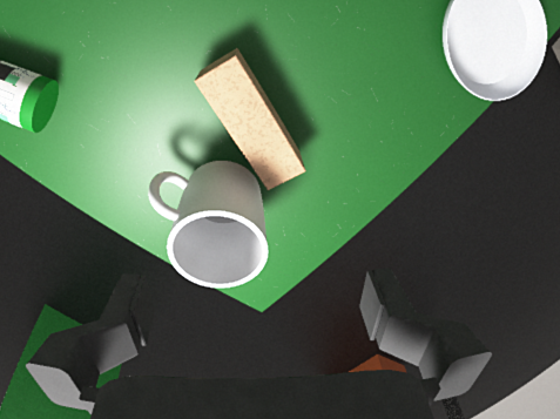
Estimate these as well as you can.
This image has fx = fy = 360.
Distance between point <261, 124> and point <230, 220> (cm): 14
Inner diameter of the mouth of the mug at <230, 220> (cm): 8
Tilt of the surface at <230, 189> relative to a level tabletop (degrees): 89
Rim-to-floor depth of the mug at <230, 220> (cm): 9
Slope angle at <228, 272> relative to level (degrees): 90
